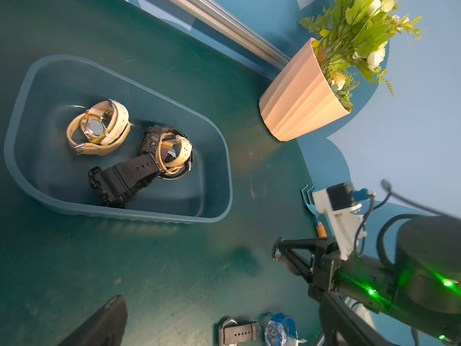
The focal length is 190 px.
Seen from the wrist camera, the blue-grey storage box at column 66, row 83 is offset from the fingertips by 18 centimetres left.
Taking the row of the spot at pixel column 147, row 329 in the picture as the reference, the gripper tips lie above it.
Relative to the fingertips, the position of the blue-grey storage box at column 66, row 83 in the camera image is higher.
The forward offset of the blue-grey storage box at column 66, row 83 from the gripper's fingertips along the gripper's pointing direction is 18 centimetres.
